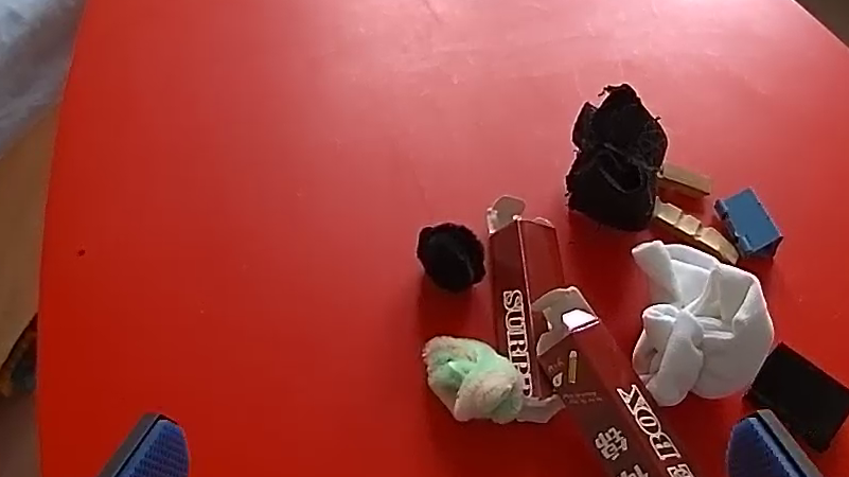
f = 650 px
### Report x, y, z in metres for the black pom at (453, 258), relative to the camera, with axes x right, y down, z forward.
(-0.002, 0.006, 0.234)

